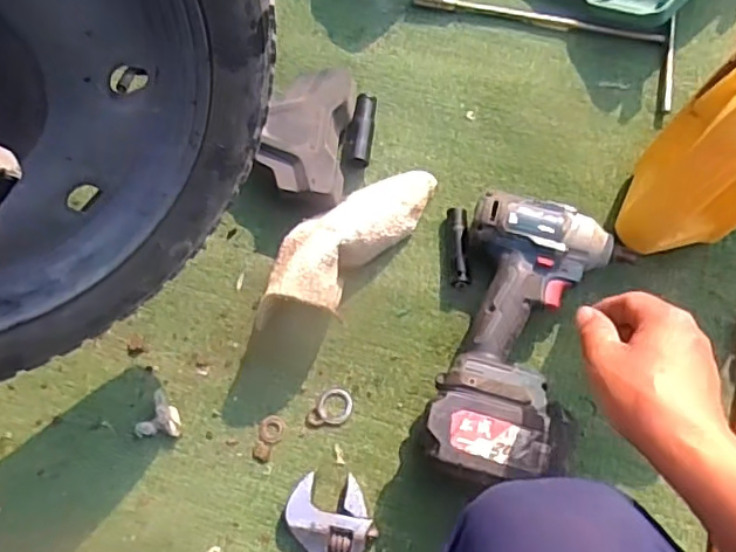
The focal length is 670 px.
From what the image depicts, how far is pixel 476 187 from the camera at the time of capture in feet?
2.254

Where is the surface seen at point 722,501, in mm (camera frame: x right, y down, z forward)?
(192, 122, 363)

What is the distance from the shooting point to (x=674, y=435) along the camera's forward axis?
39.1cm

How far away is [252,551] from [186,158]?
1.165ft

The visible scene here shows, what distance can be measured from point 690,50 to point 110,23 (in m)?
0.613

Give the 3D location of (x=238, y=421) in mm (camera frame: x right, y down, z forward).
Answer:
(-123, 138, 635)

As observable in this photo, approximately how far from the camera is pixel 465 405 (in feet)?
1.802

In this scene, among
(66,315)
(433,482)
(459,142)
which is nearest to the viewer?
(66,315)

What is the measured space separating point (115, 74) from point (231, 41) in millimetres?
76

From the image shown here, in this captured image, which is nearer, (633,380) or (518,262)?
(633,380)

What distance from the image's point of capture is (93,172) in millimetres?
462

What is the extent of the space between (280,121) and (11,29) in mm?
318

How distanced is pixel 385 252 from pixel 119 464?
32.3 centimetres

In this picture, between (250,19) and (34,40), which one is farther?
(250,19)

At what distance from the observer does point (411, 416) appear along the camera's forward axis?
627 mm

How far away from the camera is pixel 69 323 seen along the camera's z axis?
50.0 centimetres

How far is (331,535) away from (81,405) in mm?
276

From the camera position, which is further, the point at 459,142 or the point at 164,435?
the point at 459,142

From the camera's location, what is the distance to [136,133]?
463mm

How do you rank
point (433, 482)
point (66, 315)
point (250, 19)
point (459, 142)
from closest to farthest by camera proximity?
1. point (250, 19)
2. point (66, 315)
3. point (433, 482)
4. point (459, 142)

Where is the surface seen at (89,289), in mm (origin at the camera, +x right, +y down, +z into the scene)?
(-203, 10, 489)

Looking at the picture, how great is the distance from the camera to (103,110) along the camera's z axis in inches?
17.32

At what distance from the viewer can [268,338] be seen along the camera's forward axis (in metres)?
0.650
